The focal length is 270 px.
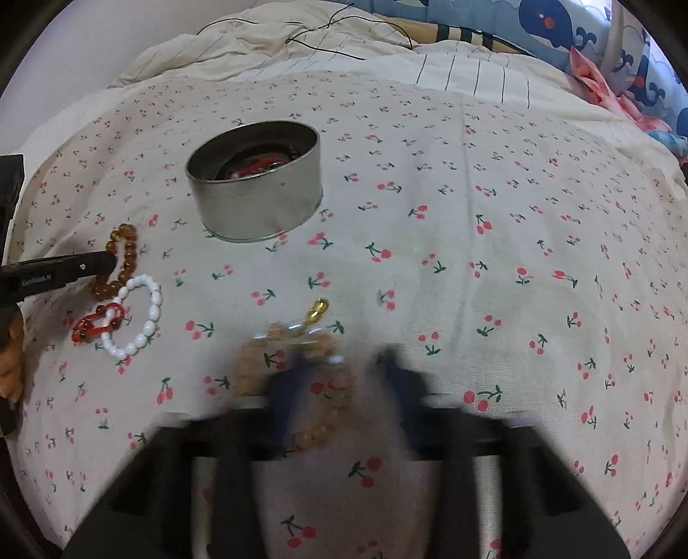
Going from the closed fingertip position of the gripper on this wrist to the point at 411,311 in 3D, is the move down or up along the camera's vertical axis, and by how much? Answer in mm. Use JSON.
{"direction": "up", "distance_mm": 25}

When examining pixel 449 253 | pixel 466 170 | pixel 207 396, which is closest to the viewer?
pixel 207 396

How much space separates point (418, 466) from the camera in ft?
0.279

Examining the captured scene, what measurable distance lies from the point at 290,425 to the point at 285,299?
0.203 ft

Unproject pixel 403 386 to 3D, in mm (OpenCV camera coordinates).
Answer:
(21, 36, 90)

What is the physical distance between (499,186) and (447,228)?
0.253ft

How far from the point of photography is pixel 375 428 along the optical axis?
3.80 inches

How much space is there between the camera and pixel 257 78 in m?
0.389

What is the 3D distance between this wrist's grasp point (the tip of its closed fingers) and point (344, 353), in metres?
0.016

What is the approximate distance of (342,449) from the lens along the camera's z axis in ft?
0.304

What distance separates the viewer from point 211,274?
0.143 meters

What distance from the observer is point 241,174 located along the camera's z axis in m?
0.170

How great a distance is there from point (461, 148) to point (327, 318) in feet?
0.655

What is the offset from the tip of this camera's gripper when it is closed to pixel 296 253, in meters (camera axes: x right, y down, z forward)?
(-0.029, -0.056, 0.021)

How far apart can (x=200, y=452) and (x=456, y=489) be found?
81mm

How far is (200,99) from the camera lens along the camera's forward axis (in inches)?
13.82

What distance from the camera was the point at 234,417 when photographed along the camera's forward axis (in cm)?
7.7

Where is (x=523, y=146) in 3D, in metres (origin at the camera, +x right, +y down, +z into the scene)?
(0.195, -0.155, 0.212)

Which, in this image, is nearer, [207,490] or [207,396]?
[207,490]

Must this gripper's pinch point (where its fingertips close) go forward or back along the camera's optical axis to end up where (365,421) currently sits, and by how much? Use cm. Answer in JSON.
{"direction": "back", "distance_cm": 3.1}

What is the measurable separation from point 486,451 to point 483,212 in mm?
144

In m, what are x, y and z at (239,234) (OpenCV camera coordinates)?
(-0.067, -0.034, 0.156)

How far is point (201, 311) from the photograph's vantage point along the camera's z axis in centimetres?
13.0

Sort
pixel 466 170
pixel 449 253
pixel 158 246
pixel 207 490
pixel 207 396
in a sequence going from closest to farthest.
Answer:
pixel 207 490 < pixel 207 396 < pixel 449 253 < pixel 158 246 < pixel 466 170

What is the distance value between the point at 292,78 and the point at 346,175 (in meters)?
0.321

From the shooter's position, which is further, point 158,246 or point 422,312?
point 158,246
